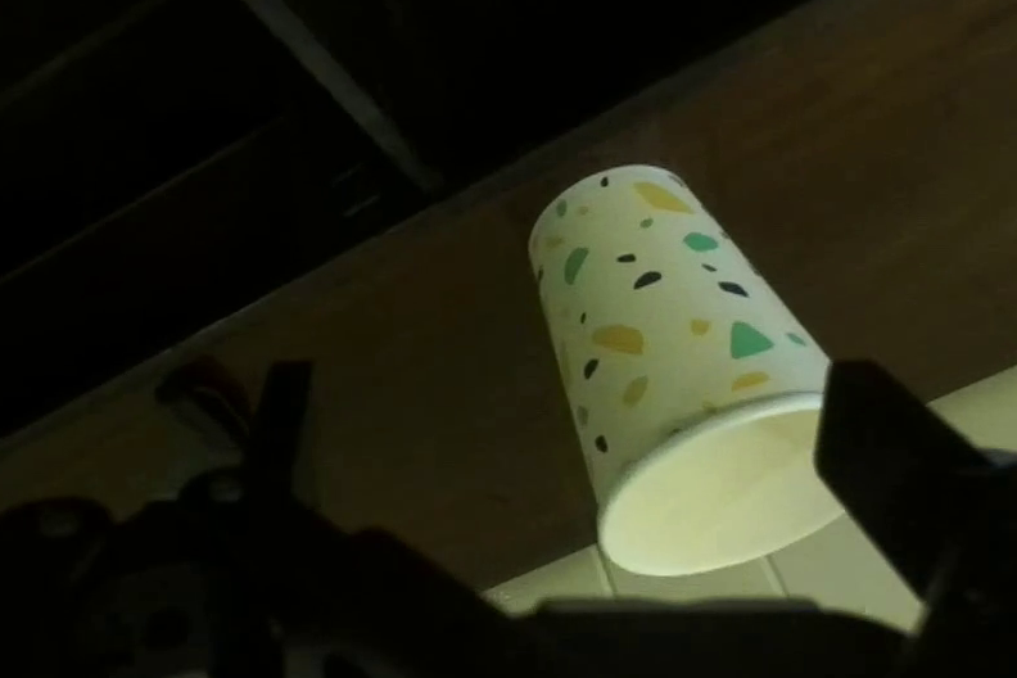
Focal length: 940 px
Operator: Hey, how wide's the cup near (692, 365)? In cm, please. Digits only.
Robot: 6.8
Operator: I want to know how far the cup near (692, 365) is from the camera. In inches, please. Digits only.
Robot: 9.7
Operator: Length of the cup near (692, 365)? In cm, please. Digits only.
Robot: 12.8
